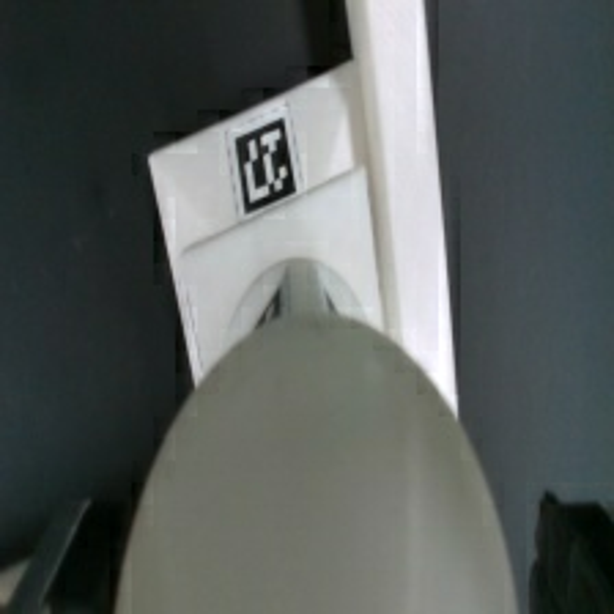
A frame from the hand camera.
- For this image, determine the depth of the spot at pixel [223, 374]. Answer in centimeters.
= 6.2
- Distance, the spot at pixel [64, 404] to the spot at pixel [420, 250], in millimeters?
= 154
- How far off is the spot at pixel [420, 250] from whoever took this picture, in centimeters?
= 16.8
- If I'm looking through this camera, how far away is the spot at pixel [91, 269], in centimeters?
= 18.1
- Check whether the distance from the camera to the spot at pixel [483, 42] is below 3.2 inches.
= No
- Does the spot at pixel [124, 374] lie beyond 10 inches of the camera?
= No
